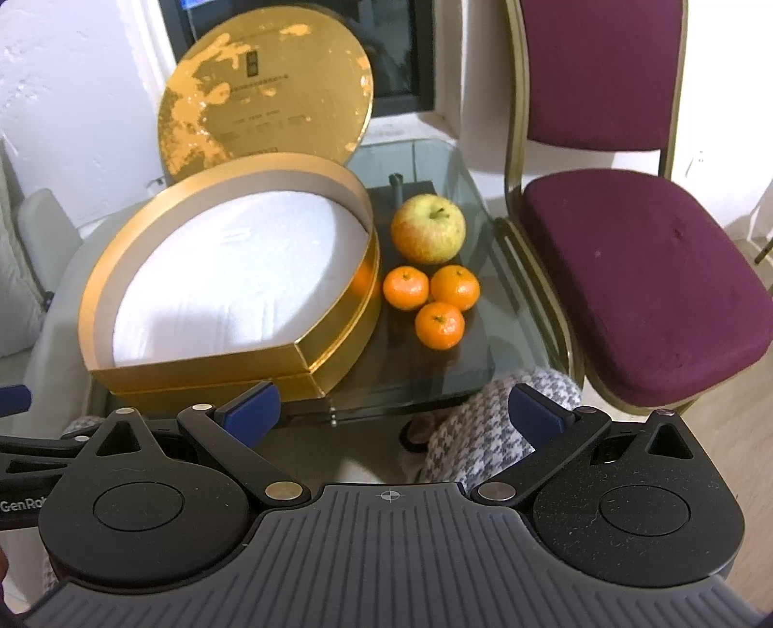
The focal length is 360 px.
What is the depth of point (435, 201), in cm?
37.2
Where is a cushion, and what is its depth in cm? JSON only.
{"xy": [669, 310], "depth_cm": 33.8}
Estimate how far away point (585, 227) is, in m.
0.428
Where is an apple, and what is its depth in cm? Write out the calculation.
Location: (428, 230)
Edge pixels: (390, 229), (465, 229)
Span in the image = 465 − 390 = 75 px
Actual span ≈ 7.8 cm
Depth = focal length × actual span / span in the image = 360 × 7.8 / 75 = 37.4 cm
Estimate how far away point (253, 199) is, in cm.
48.3
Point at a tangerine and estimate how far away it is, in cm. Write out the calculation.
Location: (438, 323)
Edge pixels: (414, 325), (464, 325)
Span in the image = 464 − 414 = 50 px
Actual span ≈ 4.5 cm
Depth = focal length × actual span / span in the image = 360 × 4.5 / 50 = 32.4 cm
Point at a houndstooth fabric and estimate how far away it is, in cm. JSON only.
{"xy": [479, 441], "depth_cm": 23.1}
